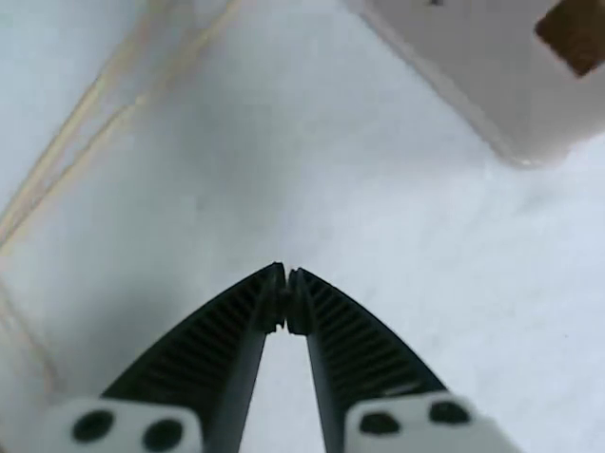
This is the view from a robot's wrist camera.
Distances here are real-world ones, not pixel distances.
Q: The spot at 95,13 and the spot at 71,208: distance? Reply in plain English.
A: It comes to 8.9 centimetres.
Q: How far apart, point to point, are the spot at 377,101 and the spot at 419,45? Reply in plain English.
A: Around 2.9 centimetres.
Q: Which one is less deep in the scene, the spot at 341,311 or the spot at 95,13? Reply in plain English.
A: The spot at 341,311 sits closer.
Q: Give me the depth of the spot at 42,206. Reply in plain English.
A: Looks like 18.5 centimetres.
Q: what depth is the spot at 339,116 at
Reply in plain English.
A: 19.0 centimetres, roughly.
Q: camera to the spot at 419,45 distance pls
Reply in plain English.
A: The spot at 419,45 sits about 18.4 centimetres away.
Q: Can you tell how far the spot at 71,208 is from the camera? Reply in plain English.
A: The spot at 71,208 sits about 18.5 centimetres away.
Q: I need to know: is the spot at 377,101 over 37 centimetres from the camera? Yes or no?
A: No.
